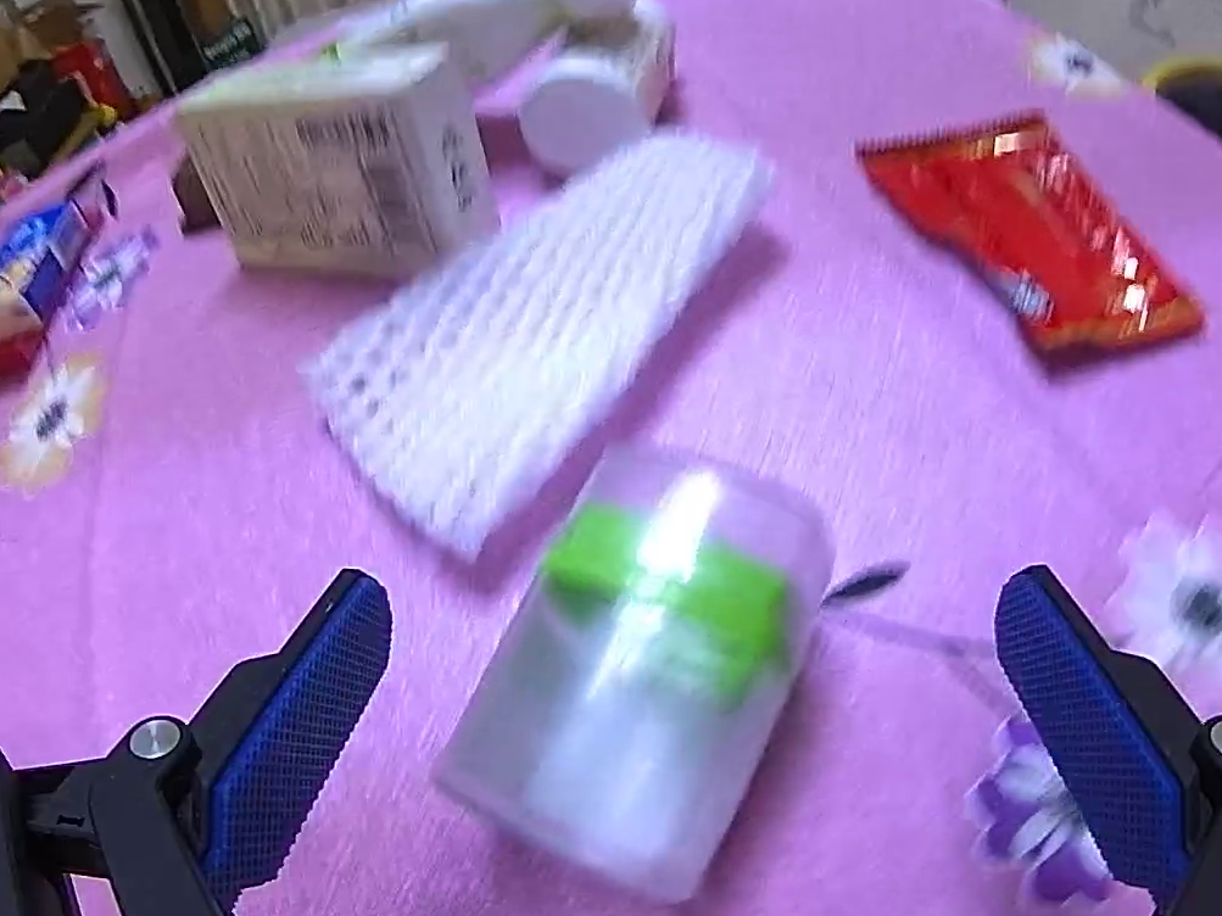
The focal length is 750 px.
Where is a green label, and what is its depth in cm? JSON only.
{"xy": [671, 582], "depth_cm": 11.5}
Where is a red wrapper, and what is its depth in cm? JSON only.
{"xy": [1032, 230], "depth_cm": 22.1}
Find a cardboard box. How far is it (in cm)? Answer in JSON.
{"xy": [338, 169], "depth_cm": 21.0}
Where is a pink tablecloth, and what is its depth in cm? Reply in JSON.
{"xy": [935, 912], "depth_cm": 11.3}
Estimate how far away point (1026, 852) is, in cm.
11.8
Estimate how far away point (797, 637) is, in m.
0.13
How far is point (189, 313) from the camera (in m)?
0.25
